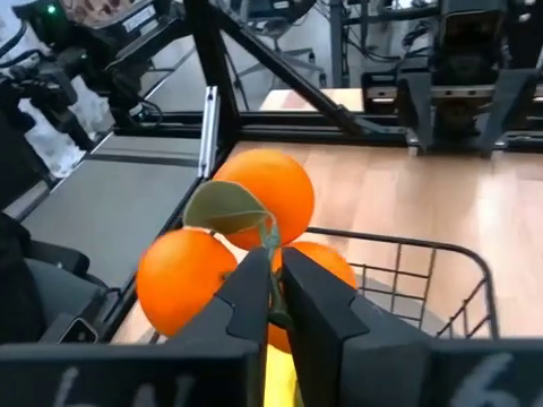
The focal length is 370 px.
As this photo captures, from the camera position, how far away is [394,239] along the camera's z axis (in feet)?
0.985

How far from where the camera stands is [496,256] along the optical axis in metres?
0.425

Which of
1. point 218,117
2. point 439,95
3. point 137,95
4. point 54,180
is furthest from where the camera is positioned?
point 54,180

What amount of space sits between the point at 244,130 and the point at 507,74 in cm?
46.4

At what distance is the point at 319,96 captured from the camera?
598mm

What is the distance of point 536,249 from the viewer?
423 mm

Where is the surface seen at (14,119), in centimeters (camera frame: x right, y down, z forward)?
(-45.5, -14.9, 60.5)

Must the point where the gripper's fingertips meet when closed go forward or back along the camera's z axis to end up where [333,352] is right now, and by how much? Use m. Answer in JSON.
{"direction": "back", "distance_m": 0.043}

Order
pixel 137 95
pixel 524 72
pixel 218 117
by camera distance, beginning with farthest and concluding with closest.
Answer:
1. pixel 137 95
2. pixel 218 117
3. pixel 524 72

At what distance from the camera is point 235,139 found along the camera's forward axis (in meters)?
0.705

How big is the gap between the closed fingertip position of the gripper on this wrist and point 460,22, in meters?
0.307

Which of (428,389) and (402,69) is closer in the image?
(428,389)

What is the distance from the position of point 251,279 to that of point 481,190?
1.677ft

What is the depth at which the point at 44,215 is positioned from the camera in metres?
1.791

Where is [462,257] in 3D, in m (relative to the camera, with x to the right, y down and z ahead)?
(0.217, 0.061, 0.430)

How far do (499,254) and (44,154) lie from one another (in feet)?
7.841

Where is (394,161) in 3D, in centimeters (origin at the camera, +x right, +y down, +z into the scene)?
(19.0, -6.6, 58.1)

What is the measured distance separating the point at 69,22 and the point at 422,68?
0.596m

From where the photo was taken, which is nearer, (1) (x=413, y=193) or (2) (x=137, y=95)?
(1) (x=413, y=193)

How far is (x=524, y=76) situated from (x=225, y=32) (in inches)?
18.58

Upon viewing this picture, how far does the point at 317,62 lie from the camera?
2.714 meters

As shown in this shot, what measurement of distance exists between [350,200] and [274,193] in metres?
0.415

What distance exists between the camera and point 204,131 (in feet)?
2.083

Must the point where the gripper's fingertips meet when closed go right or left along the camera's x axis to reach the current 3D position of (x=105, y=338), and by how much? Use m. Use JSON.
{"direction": "left", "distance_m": 0.199}

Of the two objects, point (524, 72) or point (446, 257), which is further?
point (446, 257)

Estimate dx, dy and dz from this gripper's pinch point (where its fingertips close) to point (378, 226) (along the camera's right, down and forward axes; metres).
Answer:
(0.135, 0.012, 0.374)

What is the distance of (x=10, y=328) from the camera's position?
565 mm
